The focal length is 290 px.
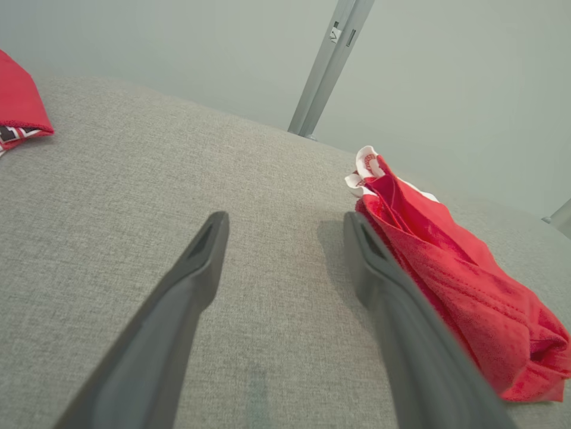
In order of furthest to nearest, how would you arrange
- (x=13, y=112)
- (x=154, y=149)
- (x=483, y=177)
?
(x=483, y=177) → (x=154, y=149) → (x=13, y=112)

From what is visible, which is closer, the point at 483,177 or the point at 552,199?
the point at 483,177

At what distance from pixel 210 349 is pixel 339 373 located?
0.08 metres

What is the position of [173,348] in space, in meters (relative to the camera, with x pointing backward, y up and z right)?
(-0.063, -0.029, -0.024)

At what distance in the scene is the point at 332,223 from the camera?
268mm

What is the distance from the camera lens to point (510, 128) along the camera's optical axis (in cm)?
79.5

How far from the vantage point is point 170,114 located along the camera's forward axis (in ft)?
1.05

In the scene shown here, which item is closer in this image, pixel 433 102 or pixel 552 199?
pixel 433 102

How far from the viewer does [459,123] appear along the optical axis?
770mm

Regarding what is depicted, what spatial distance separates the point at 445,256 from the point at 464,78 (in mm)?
721

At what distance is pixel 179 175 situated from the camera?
0.24 m

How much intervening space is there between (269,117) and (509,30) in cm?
58.7

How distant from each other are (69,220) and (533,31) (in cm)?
95.5

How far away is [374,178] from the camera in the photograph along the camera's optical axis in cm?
22.0

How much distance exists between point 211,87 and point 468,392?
718 millimetres

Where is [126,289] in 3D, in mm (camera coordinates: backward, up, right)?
(-159, -42, -89)

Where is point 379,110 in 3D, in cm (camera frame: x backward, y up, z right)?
(-73.3, 26.4, 24.0)

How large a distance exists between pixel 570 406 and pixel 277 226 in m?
0.27

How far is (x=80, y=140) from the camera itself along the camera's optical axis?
0.23m

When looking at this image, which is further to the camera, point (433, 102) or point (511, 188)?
point (511, 188)

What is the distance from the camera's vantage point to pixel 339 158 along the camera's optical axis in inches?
15.90

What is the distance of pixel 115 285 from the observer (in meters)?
0.16

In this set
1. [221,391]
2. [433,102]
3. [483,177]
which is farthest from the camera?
[483,177]
